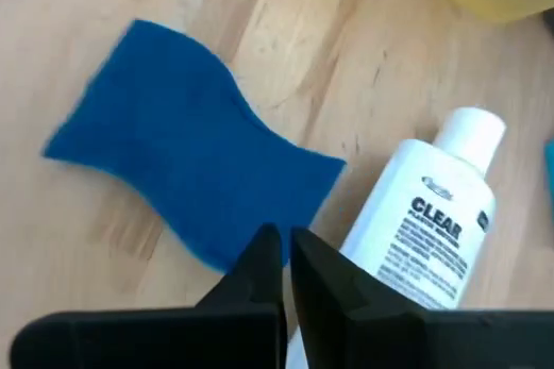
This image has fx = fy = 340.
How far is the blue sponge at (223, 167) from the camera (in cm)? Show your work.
True size: about 10.9 cm
Endpoints: (91, 79), (308, 224)
Size in the image = sqrt((308 - 91)^2 + (224 - 79)^2) = 261 px
Depth = focal length * true size / size in the image = 340 * 10.9 / 261 = 14.2 cm
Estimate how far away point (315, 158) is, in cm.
15.9
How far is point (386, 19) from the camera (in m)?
0.18
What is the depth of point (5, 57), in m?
0.14
